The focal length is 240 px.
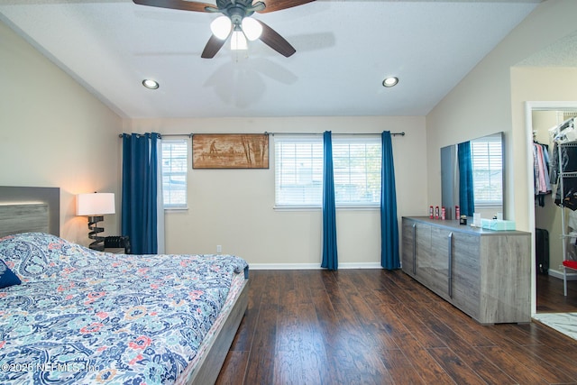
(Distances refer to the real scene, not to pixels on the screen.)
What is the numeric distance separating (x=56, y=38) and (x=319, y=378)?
3.84m

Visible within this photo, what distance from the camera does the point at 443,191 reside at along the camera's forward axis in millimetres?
3635

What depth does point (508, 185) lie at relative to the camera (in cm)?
256

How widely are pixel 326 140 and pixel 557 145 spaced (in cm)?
280

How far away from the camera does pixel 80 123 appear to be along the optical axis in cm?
310

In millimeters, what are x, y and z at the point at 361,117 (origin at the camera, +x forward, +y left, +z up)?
(4031, -1209, 1232)

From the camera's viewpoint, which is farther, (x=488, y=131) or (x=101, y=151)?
(x=101, y=151)

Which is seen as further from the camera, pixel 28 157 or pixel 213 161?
pixel 213 161

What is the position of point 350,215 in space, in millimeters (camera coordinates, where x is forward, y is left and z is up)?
(4016, -1012, -370)

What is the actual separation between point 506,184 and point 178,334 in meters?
3.23

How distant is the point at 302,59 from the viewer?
2.83 m

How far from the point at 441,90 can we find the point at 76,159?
4884mm

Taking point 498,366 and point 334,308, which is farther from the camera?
point 334,308

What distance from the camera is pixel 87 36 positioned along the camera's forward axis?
245 cm

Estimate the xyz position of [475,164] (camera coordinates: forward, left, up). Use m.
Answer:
(2.95, -2.26, 0.34)

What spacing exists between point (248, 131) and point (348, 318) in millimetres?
3010

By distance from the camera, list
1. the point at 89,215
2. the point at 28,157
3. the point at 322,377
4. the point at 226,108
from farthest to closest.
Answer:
the point at 226,108, the point at 89,215, the point at 28,157, the point at 322,377

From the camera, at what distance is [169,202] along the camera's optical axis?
156 inches

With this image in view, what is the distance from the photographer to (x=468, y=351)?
1932mm

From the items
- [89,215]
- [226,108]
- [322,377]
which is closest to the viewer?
[322,377]

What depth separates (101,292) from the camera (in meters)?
1.55

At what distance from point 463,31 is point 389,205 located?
2.29 m

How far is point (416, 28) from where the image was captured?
2432 mm
